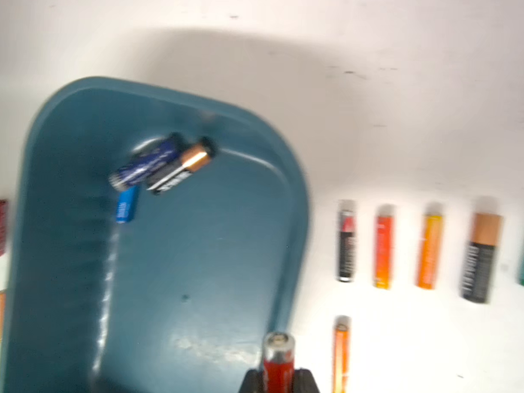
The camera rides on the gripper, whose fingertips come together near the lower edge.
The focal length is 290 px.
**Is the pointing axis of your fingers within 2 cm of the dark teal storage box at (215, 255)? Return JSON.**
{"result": false}

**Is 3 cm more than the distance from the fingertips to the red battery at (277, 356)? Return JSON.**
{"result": true}

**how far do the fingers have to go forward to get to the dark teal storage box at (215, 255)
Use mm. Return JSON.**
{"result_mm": 111}

